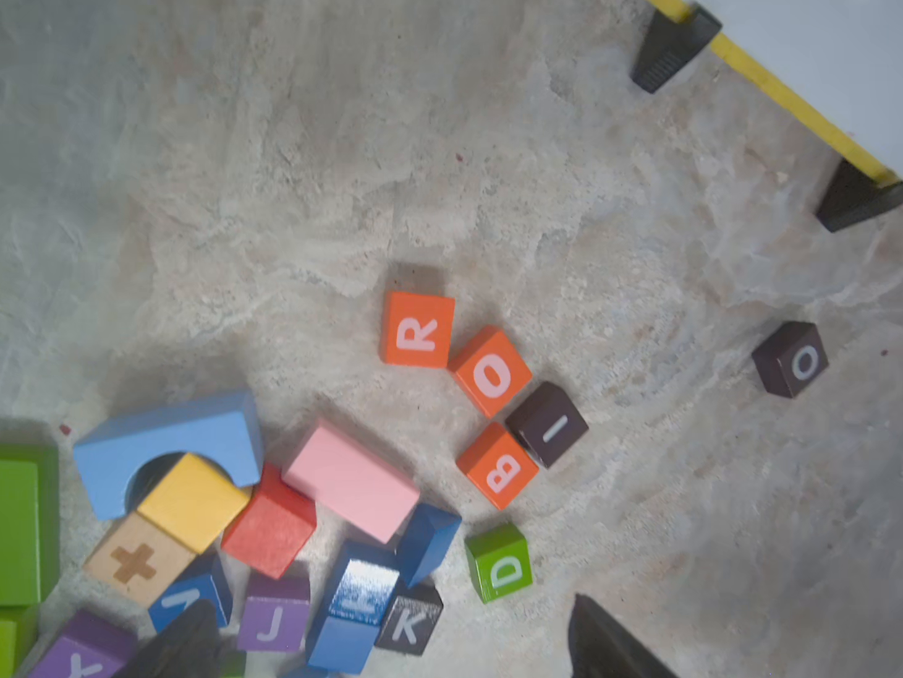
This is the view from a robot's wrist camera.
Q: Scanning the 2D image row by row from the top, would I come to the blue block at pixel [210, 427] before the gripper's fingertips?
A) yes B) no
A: A
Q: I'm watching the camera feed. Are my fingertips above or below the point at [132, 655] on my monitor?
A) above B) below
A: A
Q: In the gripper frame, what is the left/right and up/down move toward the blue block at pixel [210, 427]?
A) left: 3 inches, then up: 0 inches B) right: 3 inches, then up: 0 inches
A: A
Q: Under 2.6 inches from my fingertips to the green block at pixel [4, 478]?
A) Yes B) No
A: B
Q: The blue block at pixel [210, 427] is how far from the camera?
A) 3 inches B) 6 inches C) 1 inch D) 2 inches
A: B
